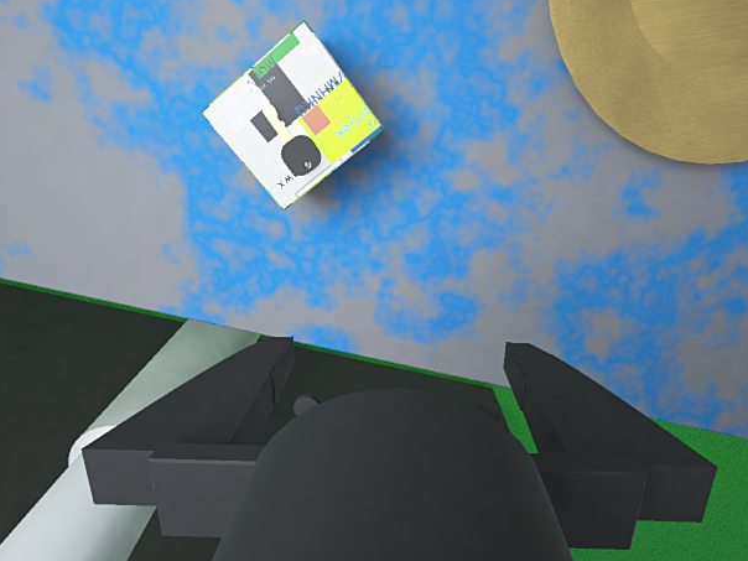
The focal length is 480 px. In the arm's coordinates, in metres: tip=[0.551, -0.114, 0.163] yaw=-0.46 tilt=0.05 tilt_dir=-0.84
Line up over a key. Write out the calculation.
Key: pixel (294, 146)
Spot straight below the gripper: (388, 223)
Gap right in the picture ≈ -0.053 m
Gap up in the picture ≈ 0.057 m
Picture right, in the arm's axes = (cos(yaw), sin(yaw)) = (cos(-0.46), sin(-0.46)) = (0.896, -0.444)
Picture up, in the arm's axes = (-sin(yaw), cos(yaw)) = (0.444, 0.896)
Move = gap right * picture right + gap up * picture up = -0.053 * (0.896, -0.444) + 0.057 * (0.444, 0.896) = (-0.022, 0.075) m
Goal = tip + move = (0.551, -0.114) + (-0.022, 0.075) = (0.529, -0.039) m
Distance to move = sqrt((-0.022)^2 + 0.075^2) = 0.078 m
Already lined up (within 0.02 m)? 0.078 >= 0.02, so no
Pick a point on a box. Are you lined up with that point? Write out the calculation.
Box: pixel (302, 110)
Spot straight below the gripper: (388, 223)
Gap right in the picture ≈ -0.048 m
Gap up in the picture ≈ 0.075 m
Picture right, in the arm's axes = (cos(yaw), sin(yaw)) = (cos(-0.46), sin(-0.46)) = (0.896, -0.444)
Picture up, in the arm's axes = (-sin(yaw), cos(yaw)) = (0.444, 0.896)
Move = gap right * picture right + gap up * picture up = -0.048 * (0.896, -0.444) + 0.075 * (0.444, 0.896) = (-0.010, 0.089) m
Goal = tip + move = (0.551, -0.114) + (-0.010, 0.089) = (0.541, -0.025) m
Distance to move = sqrt((-0.010)^2 + 0.089^2) = 0.090 m
Lined up (within 0.02 m)? 0.090 >= 0.02, so no
